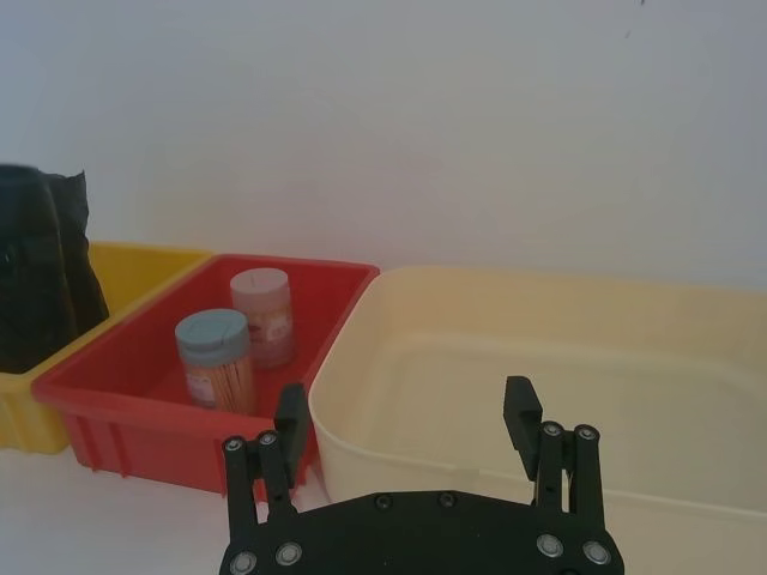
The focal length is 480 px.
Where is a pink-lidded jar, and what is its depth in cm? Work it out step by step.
Location: (261, 288)
Edges: (258, 268), (269, 367)
Span in the image = √((269 − 258)² + (367 − 268)²) = 100 px
Real span ≈ 8.9 cm
Distance = focal length × real span ÷ span in the image = 480 × 8.9 ÷ 100 = 42.7 cm
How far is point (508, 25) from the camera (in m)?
0.434
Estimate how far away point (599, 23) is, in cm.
42.0
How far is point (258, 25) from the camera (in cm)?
47.6
